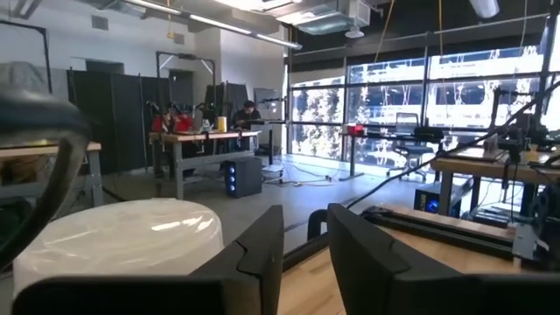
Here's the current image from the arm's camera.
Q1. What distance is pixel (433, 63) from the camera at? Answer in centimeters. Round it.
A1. 433cm

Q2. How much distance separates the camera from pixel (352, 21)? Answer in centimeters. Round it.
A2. 464cm

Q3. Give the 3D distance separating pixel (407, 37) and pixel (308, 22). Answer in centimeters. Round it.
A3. 163cm

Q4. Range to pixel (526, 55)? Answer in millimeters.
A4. 3596mm

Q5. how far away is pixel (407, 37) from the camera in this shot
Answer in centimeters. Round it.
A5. 450cm

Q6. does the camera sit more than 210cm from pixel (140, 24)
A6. yes

